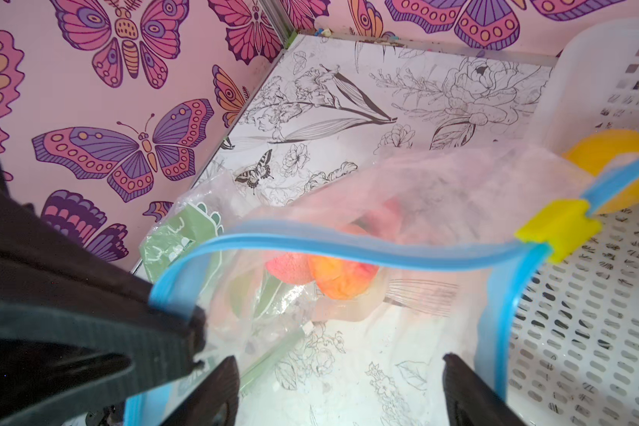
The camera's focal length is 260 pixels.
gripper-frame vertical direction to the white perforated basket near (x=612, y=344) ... down
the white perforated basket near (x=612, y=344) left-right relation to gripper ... right
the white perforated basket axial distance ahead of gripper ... 100 mm
